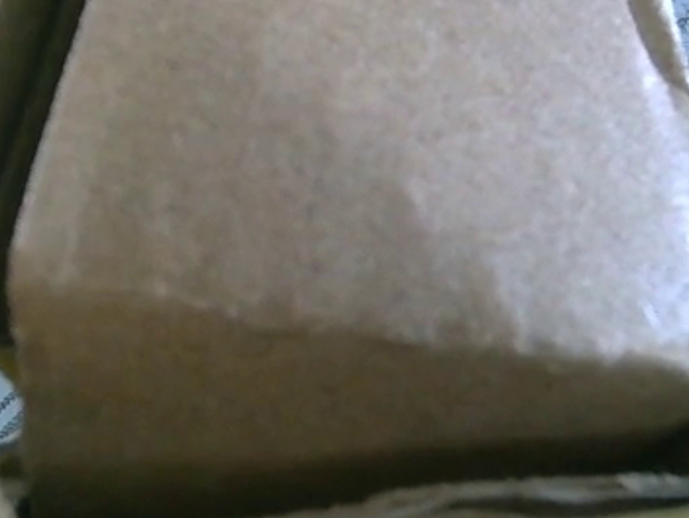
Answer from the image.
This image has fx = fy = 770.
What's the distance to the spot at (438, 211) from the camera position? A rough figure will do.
About 5 centimetres from the camera.

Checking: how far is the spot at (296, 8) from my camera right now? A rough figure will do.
It's 6 centimetres away.

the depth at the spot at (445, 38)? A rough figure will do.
The camera is 6 centimetres from the spot at (445, 38).

